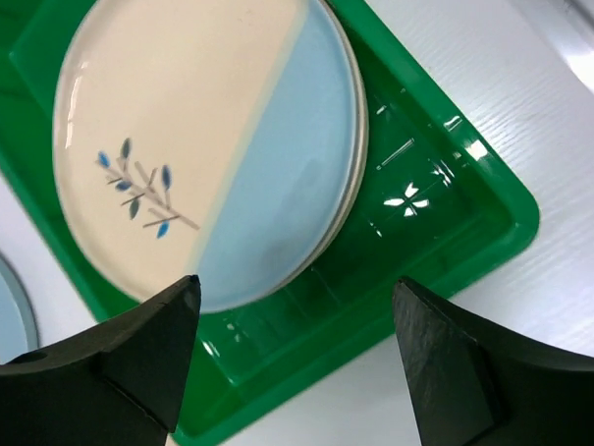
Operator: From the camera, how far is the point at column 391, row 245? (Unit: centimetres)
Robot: ~24.5 cm
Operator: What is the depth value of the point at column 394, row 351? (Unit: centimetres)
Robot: ~25.0 cm
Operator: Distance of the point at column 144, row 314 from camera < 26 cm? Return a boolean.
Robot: true
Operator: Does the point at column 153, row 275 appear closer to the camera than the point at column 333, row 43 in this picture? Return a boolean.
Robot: false
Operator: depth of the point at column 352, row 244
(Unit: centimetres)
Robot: ~25.3 cm
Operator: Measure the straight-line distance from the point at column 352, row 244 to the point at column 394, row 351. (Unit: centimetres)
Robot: ~7.5 cm
